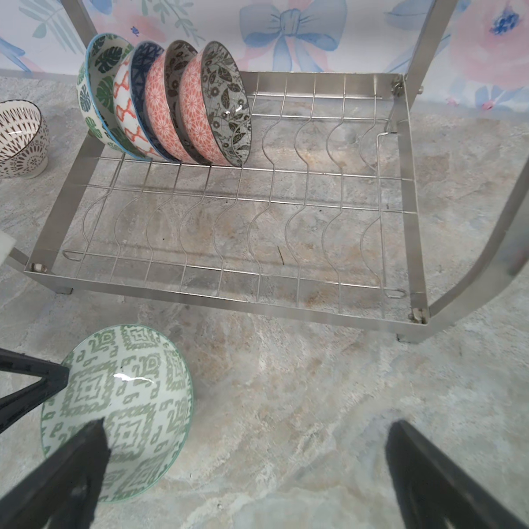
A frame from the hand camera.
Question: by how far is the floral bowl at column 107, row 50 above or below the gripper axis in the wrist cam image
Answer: 13.6 centimetres up.

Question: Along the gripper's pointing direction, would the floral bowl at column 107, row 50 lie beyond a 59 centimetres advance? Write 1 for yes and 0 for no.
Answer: 0

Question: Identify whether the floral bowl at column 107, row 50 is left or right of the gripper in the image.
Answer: Left.

